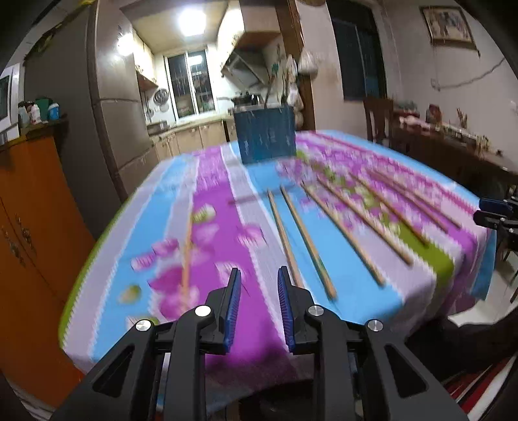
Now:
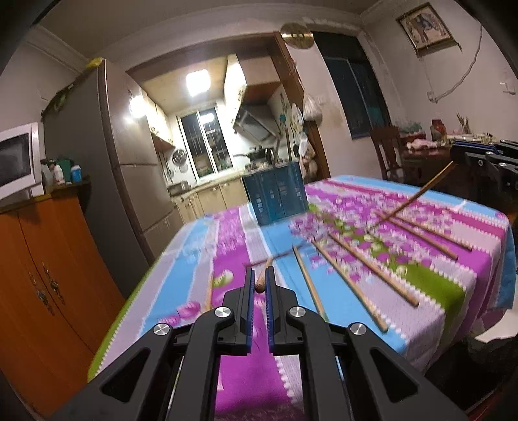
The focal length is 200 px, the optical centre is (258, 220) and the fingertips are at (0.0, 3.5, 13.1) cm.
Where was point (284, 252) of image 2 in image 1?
[271, 191]
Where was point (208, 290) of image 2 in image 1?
[188, 226]
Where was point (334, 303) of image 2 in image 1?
[328, 249]
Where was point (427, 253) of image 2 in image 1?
[418, 217]
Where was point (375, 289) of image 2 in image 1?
[369, 240]
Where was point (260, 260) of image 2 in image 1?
[245, 197]
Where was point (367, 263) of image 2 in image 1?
[360, 214]
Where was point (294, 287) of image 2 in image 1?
[284, 228]
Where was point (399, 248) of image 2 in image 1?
[391, 206]
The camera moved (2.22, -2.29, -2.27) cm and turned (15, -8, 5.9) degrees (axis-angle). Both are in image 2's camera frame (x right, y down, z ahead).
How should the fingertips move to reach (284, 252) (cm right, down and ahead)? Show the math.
In image 1: (271, 191)
Lens distortion: small
With the camera's turn undone = (271, 191) rotated by (-15, 8, -5.9) degrees = (299, 241)
Shift in x = 299 − 284 = 15 px
Pixels from centre = 299 − 258 = 41 px
Depth = (focal length × move right − pixels from centre × move ahead) / shift = (200 × 2.22 − 41 × (-2.27)) / 15 = (444 − (-93.07)) / 15 = 537.07 / 15 = 35.8 cm
Right of the camera = (x − centre x) × depth / focal length = (284 − 258) × 35.8 / 200 = 4.7 cm
Down from the camera = (y − centre y) × depth / focal length = (252 − 220) × 35.8 / 200 = 5.7 cm
Offset = (right, down, depth) − fingertips = (4.7, 5.7, 35.8) − (0.0, 3.5, 13.1) = (4.7, 2.2, 22.7) cm
Between the fingers? no
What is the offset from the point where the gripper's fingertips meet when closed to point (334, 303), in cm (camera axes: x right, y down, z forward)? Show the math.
In image 1: (328, 249)
Lens distortion: too large to triangulate
Estimated depth ≈ 20.6 cm
Right of the camera ≈ 8.8 cm
Down from the camera ≈ 9.7 cm
Offset = (right, down, depth) − fingertips = (8.8, 9.7, 20.6) − (0.0, 3.5, 13.1) = (8.8, 6.2, 7.5) cm
Between the fingers? no
